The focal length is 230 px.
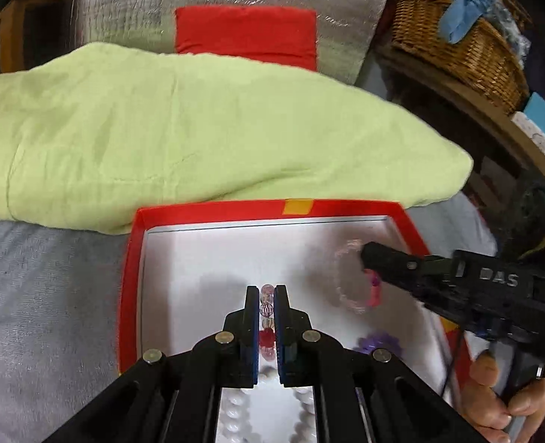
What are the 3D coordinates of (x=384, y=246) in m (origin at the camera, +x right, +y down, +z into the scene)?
(0.075, 0.016, 0.140)

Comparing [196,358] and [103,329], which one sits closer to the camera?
[196,358]

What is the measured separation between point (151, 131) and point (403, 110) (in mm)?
362

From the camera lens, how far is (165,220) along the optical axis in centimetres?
17.4

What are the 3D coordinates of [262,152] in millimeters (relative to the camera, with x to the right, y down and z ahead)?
(-8, -60, 193)

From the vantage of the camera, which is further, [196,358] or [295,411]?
[295,411]

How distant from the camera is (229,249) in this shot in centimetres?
18.1

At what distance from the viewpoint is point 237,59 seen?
1.173ft

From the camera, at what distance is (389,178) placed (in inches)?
9.77

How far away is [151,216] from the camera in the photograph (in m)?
0.165

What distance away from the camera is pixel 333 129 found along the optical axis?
24.5 cm

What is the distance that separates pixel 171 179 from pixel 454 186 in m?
0.412

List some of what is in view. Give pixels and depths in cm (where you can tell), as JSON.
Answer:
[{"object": "red box", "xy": [132, 276], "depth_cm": 13.5}, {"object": "clear-and-red bead bracelet", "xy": [267, 335]}, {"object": "pale pink bracelet", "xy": [349, 276]}]

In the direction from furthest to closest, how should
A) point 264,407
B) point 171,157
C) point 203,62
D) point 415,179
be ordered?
1. point 203,62
2. point 415,179
3. point 171,157
4. point 264,407

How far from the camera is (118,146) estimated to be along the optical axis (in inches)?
5.53

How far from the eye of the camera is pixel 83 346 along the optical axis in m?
0.104

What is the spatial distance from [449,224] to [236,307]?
14.61 inches

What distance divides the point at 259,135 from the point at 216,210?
0.077m
